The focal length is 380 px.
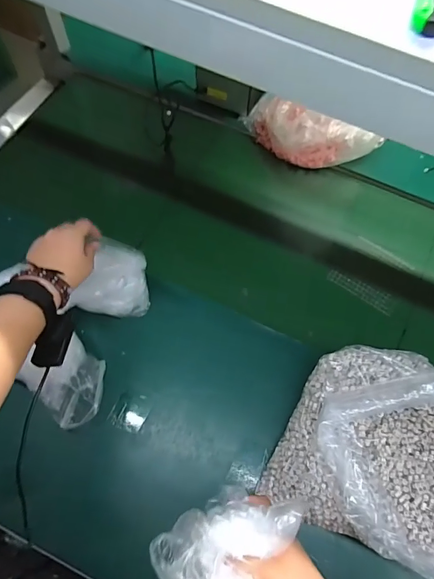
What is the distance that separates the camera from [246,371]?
61.6 cm

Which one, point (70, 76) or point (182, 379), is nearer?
point (182, 379)

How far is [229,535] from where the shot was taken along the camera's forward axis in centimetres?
30.1

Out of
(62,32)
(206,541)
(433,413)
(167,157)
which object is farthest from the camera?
(62,32)

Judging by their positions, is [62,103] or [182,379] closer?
[182,379]

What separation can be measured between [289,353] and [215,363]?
12.8cm

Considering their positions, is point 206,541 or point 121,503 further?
point 121,503

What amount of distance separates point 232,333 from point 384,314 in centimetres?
27.4

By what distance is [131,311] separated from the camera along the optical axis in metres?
0.62

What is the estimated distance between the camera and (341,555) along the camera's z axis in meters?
0.49

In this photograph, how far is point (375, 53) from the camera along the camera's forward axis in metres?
0.27

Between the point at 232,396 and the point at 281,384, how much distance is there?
8.4 cm

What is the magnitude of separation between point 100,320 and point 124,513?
0.29 meters

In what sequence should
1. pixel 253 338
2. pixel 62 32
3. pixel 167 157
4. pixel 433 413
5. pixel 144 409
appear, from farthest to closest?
pixel 62 32, pixel 167 157, pixel 253 338, pixel 144 409, pixel 433 413

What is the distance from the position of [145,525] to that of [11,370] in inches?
12.20

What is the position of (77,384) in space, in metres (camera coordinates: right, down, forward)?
(-0.199, 0.137, 0.533)

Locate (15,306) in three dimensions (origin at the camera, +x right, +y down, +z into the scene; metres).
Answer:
(-0.195, 0.018, 0.372)

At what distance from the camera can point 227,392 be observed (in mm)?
598

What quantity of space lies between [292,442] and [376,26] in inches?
17.72

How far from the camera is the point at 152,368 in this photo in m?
0.61

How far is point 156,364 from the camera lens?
0.61m

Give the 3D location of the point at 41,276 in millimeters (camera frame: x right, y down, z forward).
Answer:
(-190, -12, 421)

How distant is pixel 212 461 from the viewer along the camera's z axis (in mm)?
544
